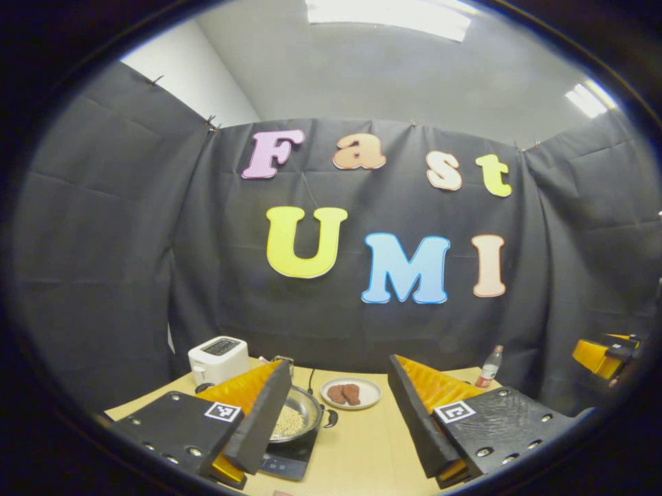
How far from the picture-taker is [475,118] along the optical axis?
1584mm

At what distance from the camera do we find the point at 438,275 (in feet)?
2.888

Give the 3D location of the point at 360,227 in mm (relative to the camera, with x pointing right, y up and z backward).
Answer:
(129, 100, -939)

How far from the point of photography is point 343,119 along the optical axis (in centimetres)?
103.2

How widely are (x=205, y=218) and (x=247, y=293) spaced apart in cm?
48.6

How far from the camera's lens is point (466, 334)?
832 millimetres

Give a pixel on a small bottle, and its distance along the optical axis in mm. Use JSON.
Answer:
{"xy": [488, 367], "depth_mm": 540}

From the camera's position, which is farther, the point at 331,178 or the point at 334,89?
the point at 334,89

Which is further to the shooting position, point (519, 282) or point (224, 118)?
point (224, 118)

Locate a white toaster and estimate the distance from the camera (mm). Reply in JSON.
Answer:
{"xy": [218, 358], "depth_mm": 554}

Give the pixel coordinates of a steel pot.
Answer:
[298, 419]

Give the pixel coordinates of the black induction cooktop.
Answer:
(285,460)

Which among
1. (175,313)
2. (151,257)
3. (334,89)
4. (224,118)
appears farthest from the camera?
(334,89)

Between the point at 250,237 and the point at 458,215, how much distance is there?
97.6cm

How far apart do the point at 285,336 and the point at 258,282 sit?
30.0cm

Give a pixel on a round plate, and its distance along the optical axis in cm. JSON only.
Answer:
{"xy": [351, 393], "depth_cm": 63.2}

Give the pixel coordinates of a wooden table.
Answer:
[368,455]

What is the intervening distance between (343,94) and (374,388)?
2728 mm

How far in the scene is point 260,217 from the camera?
0.973m

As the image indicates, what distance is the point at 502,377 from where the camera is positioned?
689 mm

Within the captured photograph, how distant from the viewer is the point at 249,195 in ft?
3.249

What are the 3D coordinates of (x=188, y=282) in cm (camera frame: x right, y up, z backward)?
(-72.8, -19.5, -94.0)

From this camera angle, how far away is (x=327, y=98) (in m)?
1.878
